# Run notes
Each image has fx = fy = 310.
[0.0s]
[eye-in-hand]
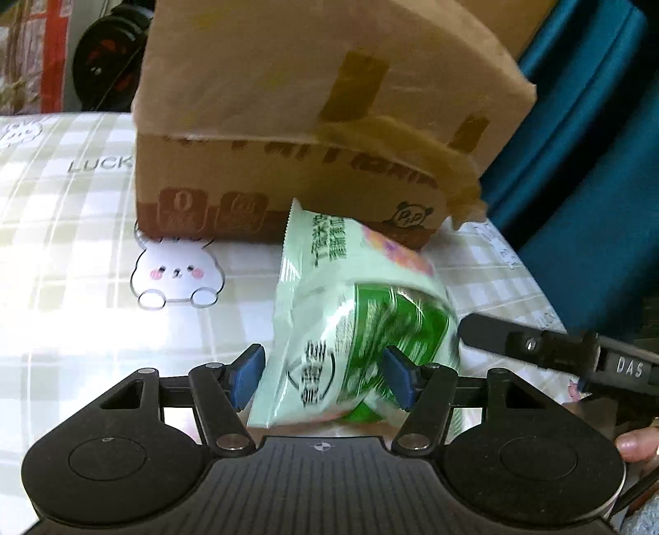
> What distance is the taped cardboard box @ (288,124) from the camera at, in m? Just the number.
0.155
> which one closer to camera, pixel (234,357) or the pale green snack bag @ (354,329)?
pale green snack bag @ (354,329)
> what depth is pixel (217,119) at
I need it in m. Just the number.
0.139
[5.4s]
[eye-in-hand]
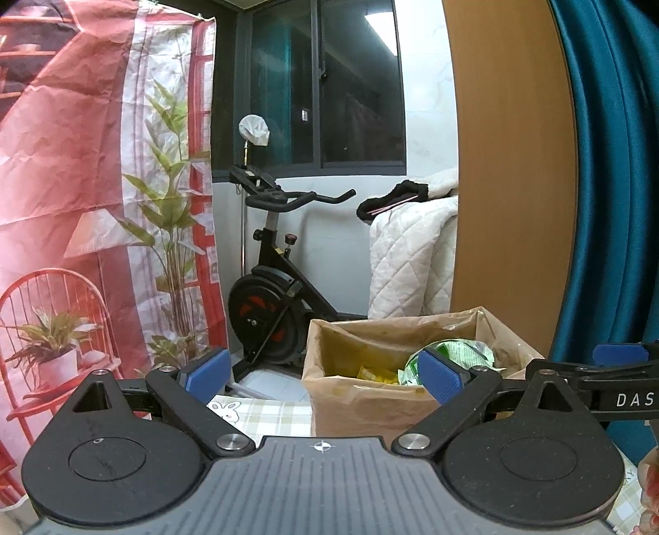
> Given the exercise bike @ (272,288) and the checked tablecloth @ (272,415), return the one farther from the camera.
exercise bike
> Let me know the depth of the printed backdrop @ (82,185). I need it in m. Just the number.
0.648
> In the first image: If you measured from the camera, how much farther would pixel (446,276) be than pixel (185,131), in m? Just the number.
0.193
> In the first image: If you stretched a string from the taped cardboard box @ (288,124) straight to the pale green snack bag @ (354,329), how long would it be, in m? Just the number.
0.114
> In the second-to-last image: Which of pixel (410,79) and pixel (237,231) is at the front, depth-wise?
pixel (410,79)
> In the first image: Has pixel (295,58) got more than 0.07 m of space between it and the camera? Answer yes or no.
Yes.
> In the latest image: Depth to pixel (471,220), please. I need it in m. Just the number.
0.675
